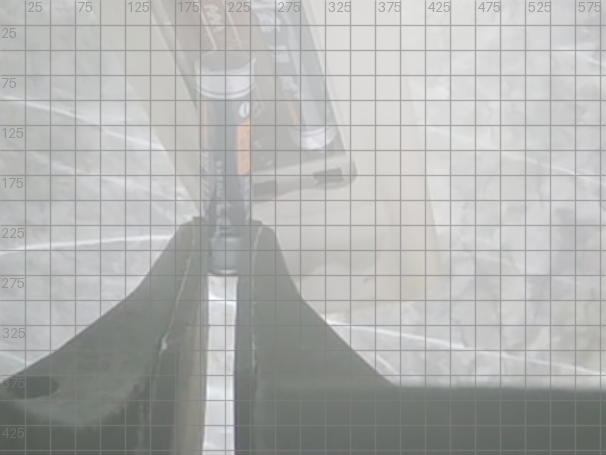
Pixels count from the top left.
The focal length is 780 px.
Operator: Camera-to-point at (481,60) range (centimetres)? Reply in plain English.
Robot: The distance from the camera to the point at (481,60) is 15.8 centimeters.
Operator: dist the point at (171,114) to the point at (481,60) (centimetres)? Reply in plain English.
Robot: The 3D distance between the point at (171,114) and the point at (481,60) comes to 6.4 centimeters.
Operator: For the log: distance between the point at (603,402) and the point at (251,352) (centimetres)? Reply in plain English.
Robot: The distance from the point at (603,402) to the point at (251,352) is 5.6 centimeters.
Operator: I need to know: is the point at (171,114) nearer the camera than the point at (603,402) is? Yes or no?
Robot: no
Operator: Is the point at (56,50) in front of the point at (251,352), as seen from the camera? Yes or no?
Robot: no
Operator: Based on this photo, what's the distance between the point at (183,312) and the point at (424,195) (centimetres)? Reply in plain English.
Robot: A string stretched from the point at (183,312) to the point at (424,195) would measure 7.8 centimeters.
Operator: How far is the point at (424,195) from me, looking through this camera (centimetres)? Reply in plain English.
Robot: The distance from the camera to the point at (424,195) comes out to 16.4 centimeters.
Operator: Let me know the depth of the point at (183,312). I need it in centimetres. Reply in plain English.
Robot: As far as I can tell, the point at (183,312) is 10.0 centimeters from the camera.
